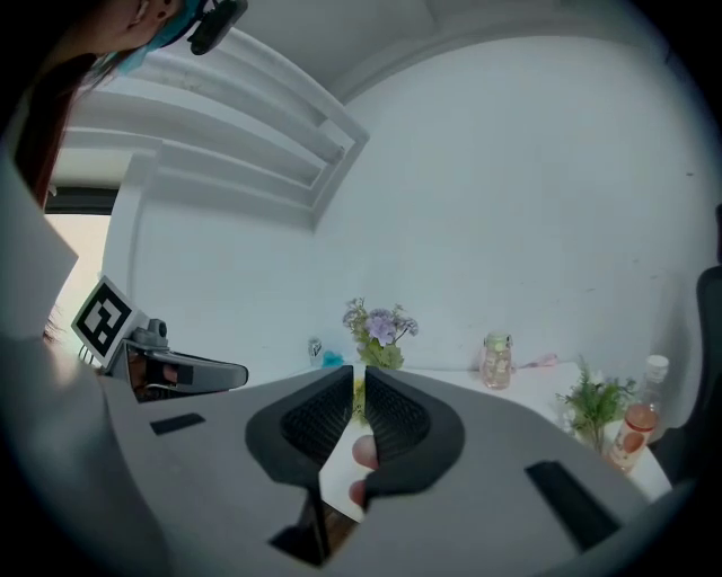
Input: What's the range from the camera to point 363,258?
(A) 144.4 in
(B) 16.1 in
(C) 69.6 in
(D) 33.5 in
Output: D
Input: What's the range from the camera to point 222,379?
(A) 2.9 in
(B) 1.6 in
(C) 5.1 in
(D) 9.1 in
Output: C
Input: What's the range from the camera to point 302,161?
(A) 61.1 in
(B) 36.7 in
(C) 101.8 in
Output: B
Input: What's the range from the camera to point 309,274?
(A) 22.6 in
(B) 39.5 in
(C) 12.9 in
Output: B
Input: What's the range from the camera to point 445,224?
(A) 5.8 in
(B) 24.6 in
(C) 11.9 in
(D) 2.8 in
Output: B
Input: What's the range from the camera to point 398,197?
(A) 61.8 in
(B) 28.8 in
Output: B
